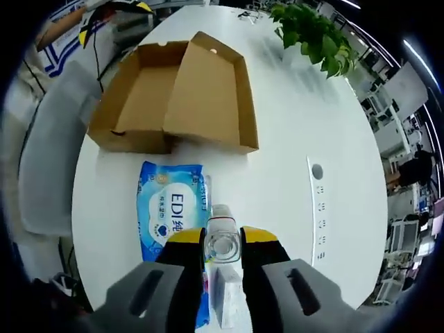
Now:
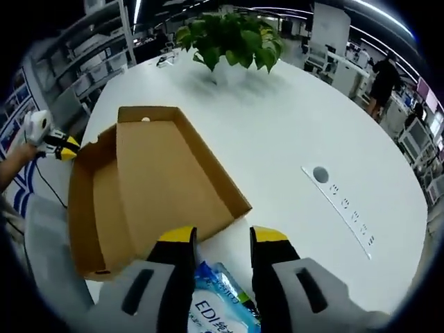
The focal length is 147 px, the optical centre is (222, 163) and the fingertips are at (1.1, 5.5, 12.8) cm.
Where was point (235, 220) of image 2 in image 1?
[238, 154]
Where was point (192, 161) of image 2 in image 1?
[233, 99]
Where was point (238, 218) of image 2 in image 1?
[245, 149]
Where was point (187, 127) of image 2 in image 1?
[244, 74]
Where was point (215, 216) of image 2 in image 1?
[229, 137]
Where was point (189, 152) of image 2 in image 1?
[234, 92]
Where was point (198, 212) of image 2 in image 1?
[218, 129]
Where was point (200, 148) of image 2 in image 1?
[245, 93]
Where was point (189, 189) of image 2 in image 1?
[222, 112]
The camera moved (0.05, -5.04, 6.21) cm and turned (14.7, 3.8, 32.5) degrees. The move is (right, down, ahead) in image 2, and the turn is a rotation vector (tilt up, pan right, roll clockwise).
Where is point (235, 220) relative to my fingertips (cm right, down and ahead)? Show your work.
Same point in image 1: (238, 154)
Lens distortion: too large to triangulate
Depth by eye ~ 19.7 cm
Right of the camera ~ 1.8 cm
Down from the camera ~ 8.1 cm
From the fingertips = (right, down, depth) - fingertips = (1.8, 8.1, 19.7) - (1.1, 5.5, 12.8) = (0.7, 2.6, 6.9) cm
Between the fingers? no
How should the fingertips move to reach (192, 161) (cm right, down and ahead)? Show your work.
Same point in image 1: (233, 99)
Lens distortion: too large to triangulate
Depth by eye ~ 27.8 cm
Right of the camera = (x - centre x) * depth / focal length = (192 - 222) * 27.8 / 147 = -5.7 cm
Down from the camera = (y - centre y) * depth / focal length = (161 - 163) * 27.8 / 147 = -0.4 cm
From the fingertips = (right, down, depth) - fingertips = (-5.7, -0.4, 27.8) - (1.1, 5.5, 12.8) = (-6.8, -5.9, 15.0) cm
Between the fingers? no
